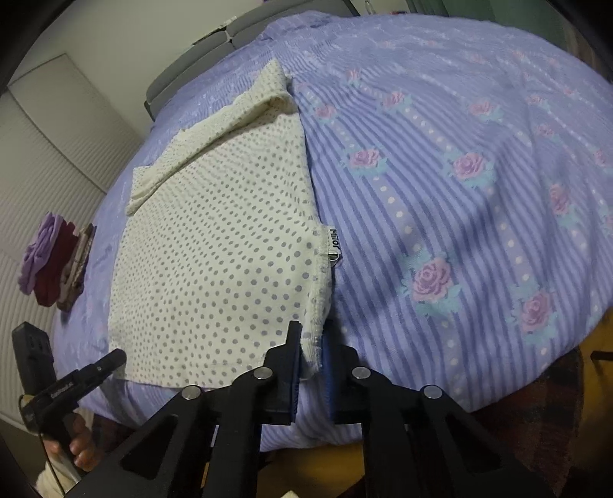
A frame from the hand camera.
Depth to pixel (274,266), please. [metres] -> About 0.124 metres from the camera.
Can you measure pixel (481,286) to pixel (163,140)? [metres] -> About 0.583 metres, straight-line.
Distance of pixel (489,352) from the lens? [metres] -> Close to 0.078 metres.
